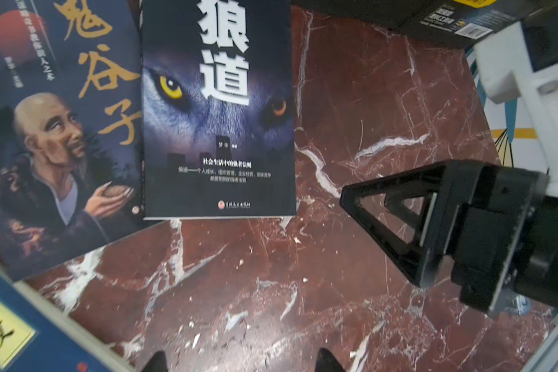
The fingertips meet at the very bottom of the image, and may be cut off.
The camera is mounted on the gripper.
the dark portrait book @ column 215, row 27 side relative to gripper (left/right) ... left
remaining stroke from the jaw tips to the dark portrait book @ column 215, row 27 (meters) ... 0.232
